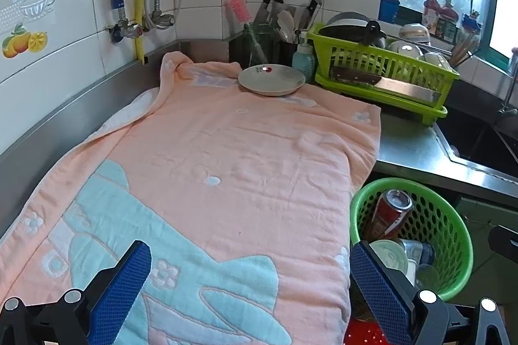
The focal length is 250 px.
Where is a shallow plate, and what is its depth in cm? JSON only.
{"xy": [272, 81], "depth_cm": 67.2}
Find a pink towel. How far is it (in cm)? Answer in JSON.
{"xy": [232, 162], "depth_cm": 42.6}
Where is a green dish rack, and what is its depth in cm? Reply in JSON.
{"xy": [382, 72], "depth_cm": 53.5}
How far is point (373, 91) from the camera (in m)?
0.559
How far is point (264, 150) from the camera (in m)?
0.453
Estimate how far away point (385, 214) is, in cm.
42.2
